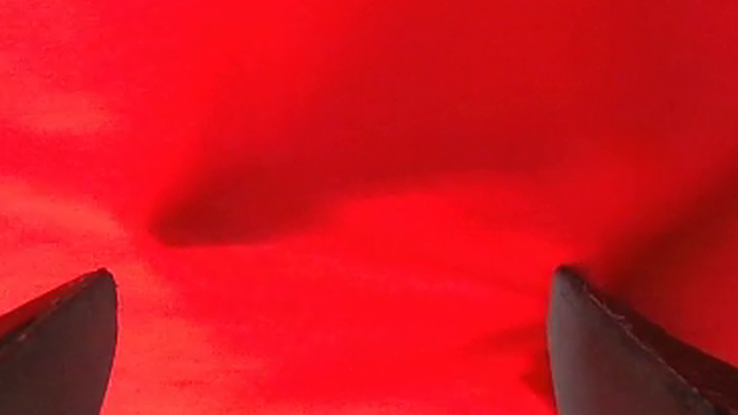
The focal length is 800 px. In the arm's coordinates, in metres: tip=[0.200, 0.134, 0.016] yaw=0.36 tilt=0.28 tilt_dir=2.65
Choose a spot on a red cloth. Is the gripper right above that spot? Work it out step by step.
Red cloth: at (326, 27)
Going straight down, the gripper lands at: (335, 275)
Gap right in the picture: about 0.000 m
Gap up in the picture: about 0.053 m
Picture right, in the arm's axes = (cos(yaw), sin(yaw)) = (cos(0.36), sin(0.36)) = (0.936, 0.352)
Picture up, in the arm's axes = (-sin(yaw), cos(yaw)) = (-0.352, 0.936)
Move = gap right * picture right + gap up * picture up = 0.000 * (0.936, 0.352) + 0.053 * (-0.352, 0.936) = (-0.019, 0.050) m
Target = tip + move = (0.200, 0.134) + (-0.019, 0.050) = (0.181, 0.184) m
Length of the move = sqrt((-0.019)^2 + 0.050^2) = 0.053 m
Lined up (within 0.02 m)? 0.053 >= 0.02, so no
